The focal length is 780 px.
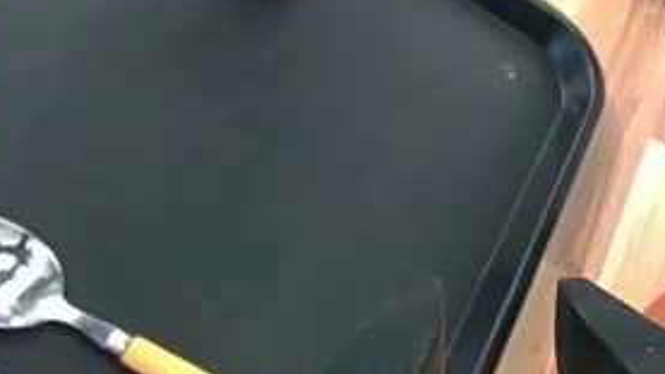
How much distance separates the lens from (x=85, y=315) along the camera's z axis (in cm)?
36.4

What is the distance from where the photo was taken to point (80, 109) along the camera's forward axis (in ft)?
1.377

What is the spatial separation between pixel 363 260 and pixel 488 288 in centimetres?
7.2

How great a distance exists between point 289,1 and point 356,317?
21.1 cm

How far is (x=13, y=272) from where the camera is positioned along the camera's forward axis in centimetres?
36.0

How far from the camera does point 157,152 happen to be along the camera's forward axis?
0.419m

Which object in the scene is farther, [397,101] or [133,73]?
[397,101]

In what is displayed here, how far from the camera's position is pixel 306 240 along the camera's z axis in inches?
16.43

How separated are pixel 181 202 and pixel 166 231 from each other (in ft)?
0.059

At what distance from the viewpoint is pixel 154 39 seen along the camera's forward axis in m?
0.454

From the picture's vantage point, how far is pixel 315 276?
408 millimetres

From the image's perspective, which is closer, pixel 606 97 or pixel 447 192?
pixel 447 192

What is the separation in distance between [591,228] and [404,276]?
13.8 cm

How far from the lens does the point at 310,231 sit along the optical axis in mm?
420

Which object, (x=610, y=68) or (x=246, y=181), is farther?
(x=610, y=68)

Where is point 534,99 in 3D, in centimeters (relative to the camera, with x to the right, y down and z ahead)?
(13.8, -6.0, 51.6)

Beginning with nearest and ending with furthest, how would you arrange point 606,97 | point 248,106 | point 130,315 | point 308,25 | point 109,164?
1. point 130,315
2. point 109,164
3. point 248,106
4. point 308,25
5. point 606,97

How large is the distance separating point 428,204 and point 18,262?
0.213 metres

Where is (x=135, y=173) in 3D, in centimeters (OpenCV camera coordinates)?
(-9.8, -0.7, 41.0)

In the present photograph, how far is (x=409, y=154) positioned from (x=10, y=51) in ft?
0.723

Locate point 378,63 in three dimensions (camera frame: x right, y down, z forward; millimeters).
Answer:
(30, -78, 492)

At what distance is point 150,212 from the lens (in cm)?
40.1

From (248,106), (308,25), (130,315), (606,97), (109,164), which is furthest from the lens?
(606,97)
